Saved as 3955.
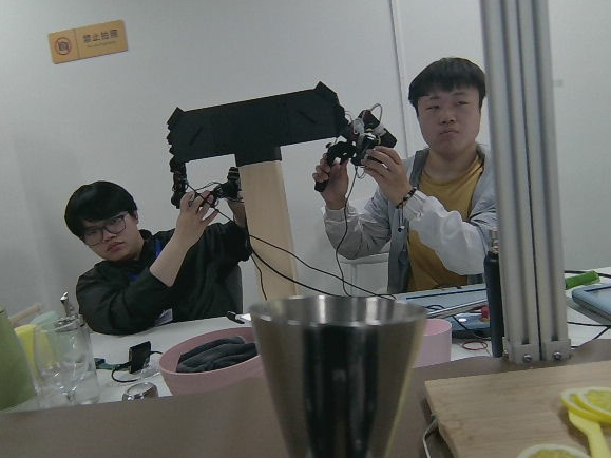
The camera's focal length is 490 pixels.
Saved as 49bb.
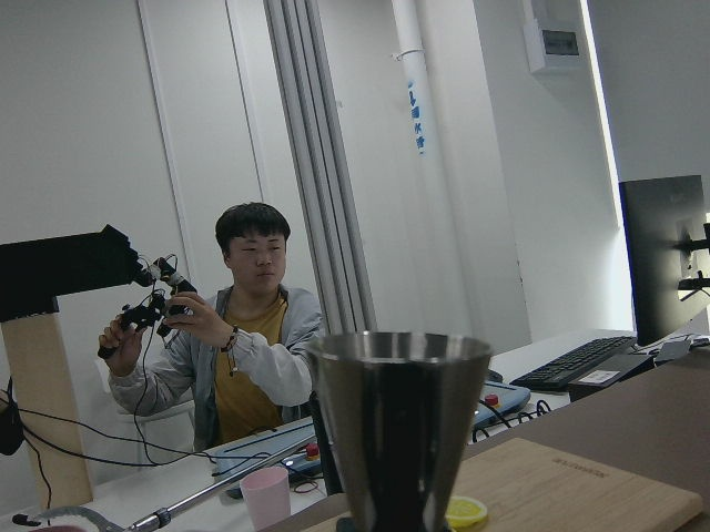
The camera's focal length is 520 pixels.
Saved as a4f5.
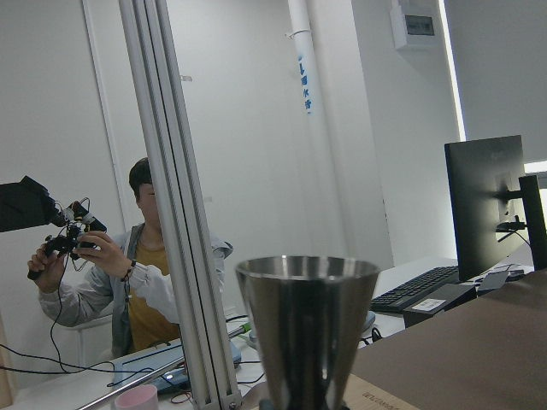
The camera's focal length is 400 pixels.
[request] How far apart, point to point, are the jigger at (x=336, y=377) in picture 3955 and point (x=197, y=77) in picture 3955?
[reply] 2.51 m.
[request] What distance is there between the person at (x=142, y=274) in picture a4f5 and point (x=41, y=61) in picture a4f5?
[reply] 1.68 m.
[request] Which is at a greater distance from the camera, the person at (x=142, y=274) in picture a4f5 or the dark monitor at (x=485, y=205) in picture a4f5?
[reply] The person.
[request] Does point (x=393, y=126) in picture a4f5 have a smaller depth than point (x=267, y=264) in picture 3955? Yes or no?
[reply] No.
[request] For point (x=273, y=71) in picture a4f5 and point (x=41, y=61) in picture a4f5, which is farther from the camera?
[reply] Point (x=273, y=71) in picture a4f5.
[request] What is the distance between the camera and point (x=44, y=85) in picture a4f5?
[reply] 2.19 m.
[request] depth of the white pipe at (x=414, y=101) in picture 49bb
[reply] 2.64 m.
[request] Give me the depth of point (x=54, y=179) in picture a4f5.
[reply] 2.19 m.
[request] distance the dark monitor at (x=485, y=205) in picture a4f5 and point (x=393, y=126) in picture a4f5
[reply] 1.52 m.
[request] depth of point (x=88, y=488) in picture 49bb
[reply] 1.04 m.
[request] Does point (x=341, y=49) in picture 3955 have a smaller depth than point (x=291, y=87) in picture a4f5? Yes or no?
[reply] Yes.
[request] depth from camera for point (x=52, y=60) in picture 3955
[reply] 2.47 m.
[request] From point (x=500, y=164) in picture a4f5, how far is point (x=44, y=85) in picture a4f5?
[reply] 2.26 m.
